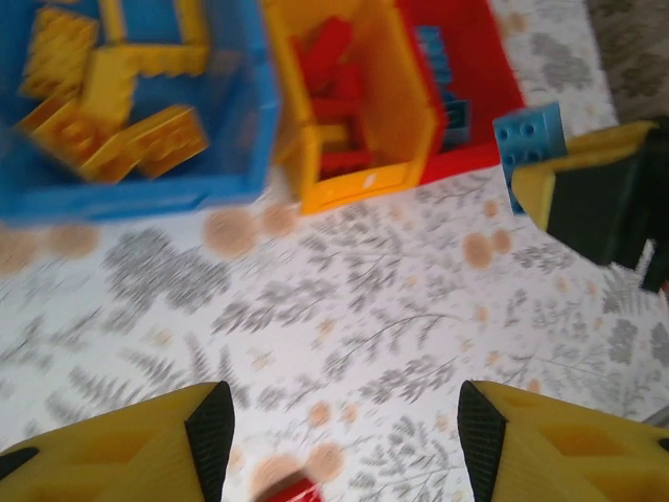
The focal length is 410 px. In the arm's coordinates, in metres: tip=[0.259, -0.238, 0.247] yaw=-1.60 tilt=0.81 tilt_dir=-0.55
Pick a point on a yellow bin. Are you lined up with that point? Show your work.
Yellow bin: at (398, 114)
Where the gripper would land, going straight down: (195, 365)
Error right in the picture ~ 0.147 m
Error up in the picture ~ 0.208 m
Picture right, in the arm's axes = (cos(yaw), sin(yaw)) = (cos(-1.60), sin(-1.60)) = (-0.029, -1.000)
Picture up, in the arm's axes = (-sin(yaw), cos(yaw)) = (1.000, -0.029)
Move = error right * picture right + error up * picture up = 0.147 * (-0.029, -1.000) + 0.208 * (1.000, -0.029) = (0.204, -0.153) m
Target = tip + move = (0.259, -0.238) + (0.204, -0.153) = (0.463, -0.391) m
Distance to move = sqrt(0.204**2 + (-0.153)**2) = 0.255 m
Lined up (within 0.02 m)? 0.255 >= 0.02, so no
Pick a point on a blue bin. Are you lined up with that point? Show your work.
Blue bin: at (235, 96)
Where the gripper would land, going straight down: (195, 365)
Error right in the picture ~ 0.003 m
Error up in the picture ~ 0.174 m
Picture right, in the arm's axes = (cos(yaw), sin(yaw)) = (cos(-1.60), sin(-1.60)) = (-0.029, -1.000)
Picture up, in the arm's axes = (-sin(yaw), cos(yaw)) = (1.000, -0.029)
Move = error right * picture right + error up * picture up = 0.003 * (-0.029, -1.000) + 0.174 * (1.000, -0.029) = (0.174, -0.008) m
Target = tip + move = (0.259, -0.238) + (0.174, -0.008) = (0.433, -0.246) m
Distance to move = sqrt(0.174**2 + (-0.008)**2) = 0.174 m
Lined up (within 0.02 m)? 0.174 >= 0.02, so no
